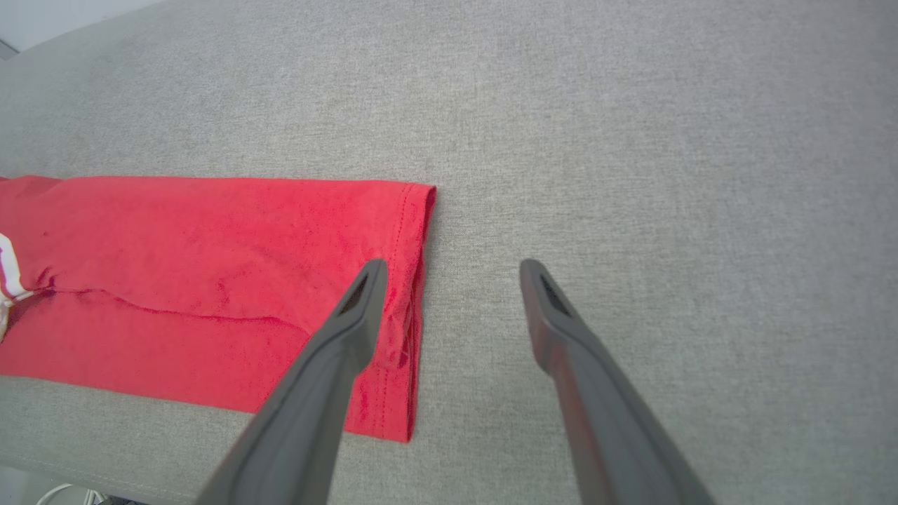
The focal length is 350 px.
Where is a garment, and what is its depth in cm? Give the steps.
Position in the image: (211, 273)
Edges: (197, 404), (218, 178)
Span in the image = √((218 - 197)² + (404 - 178)²) = 227 px
True span ≈ 14.7 cm
Distance = focal length · true span / span in the image = 350 · 14.7 / 227 = 22.7 cm
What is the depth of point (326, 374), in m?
0.068
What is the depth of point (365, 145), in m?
0.232
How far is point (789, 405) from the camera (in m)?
0.153
